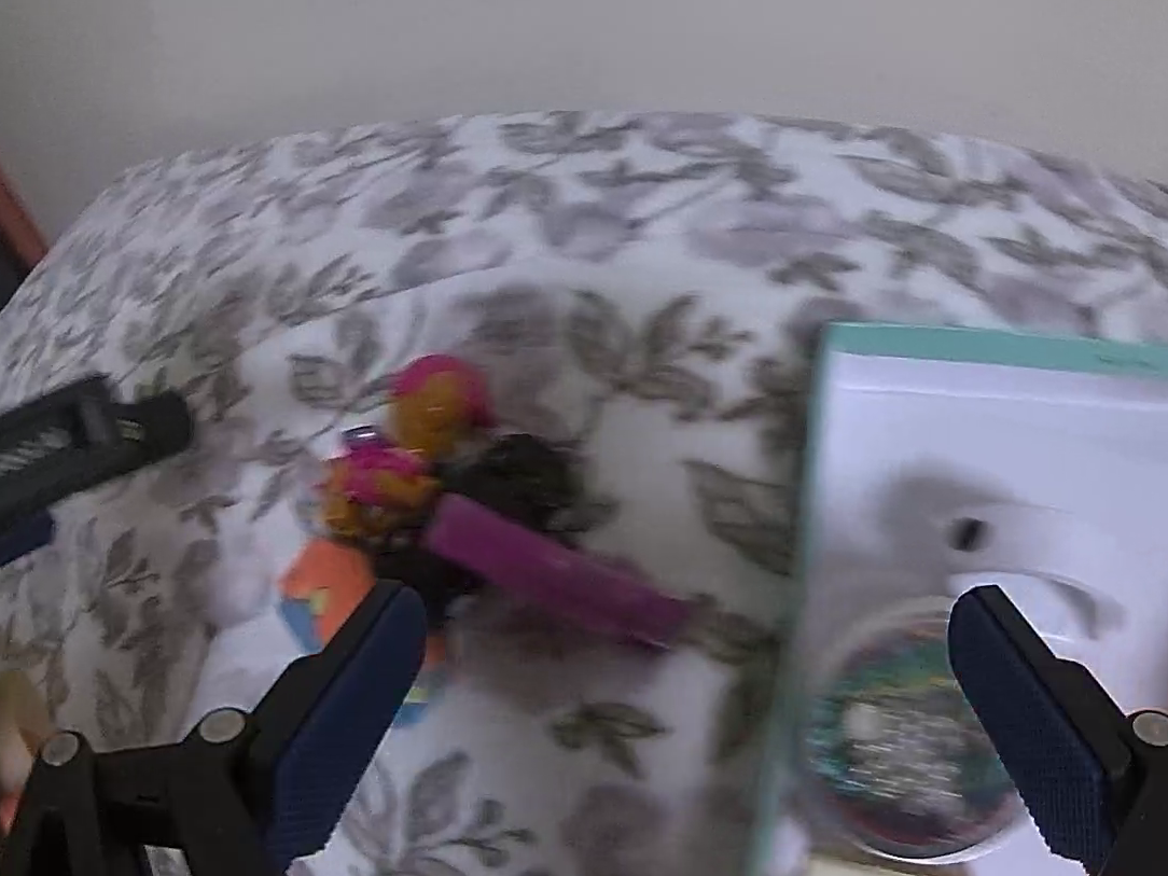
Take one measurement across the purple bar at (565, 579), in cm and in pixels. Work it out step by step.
True size ~ 8.1 cm
Edge pixels: (431, 520), (679, 630)
Size in pixels = sqrt((679 - 431)**2 + (630 - 520)**2) = 271 px
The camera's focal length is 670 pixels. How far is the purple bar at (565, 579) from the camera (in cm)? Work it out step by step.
Distance from the camera = focal length * true size / size in pixels = 670 * 8.1 / 271 = 20.0 cm
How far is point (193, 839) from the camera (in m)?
0.04
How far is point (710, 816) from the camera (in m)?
0.16
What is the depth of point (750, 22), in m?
0.33
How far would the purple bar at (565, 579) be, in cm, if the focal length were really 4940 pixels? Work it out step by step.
Distance from the camera = focal length * true size / size in pixels = 4940 * 8.1 / 271 = 147.7 cm
